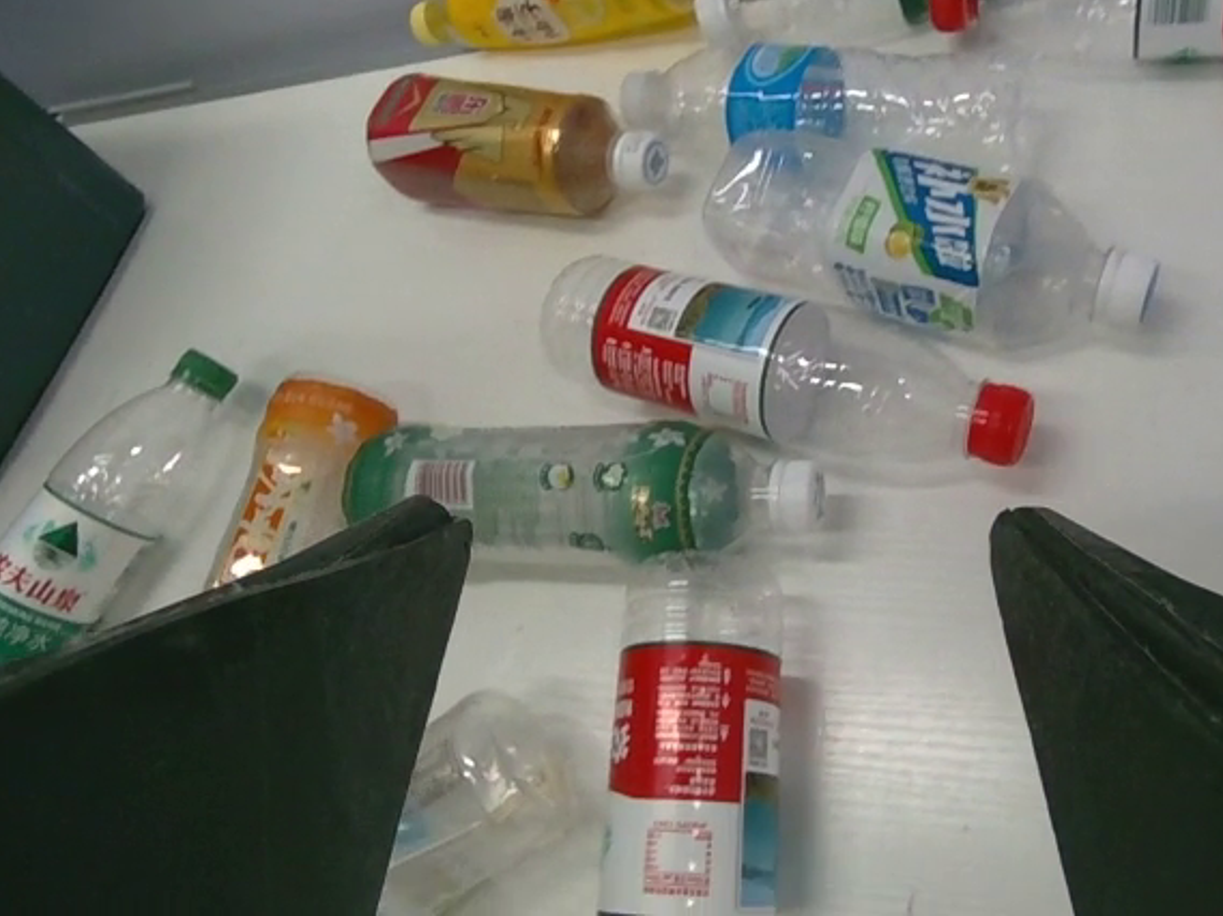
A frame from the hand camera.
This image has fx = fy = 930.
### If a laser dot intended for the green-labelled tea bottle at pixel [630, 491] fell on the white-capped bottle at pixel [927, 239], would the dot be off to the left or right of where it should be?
Right.

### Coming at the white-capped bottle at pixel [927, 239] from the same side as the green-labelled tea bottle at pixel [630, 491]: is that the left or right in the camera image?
Left.

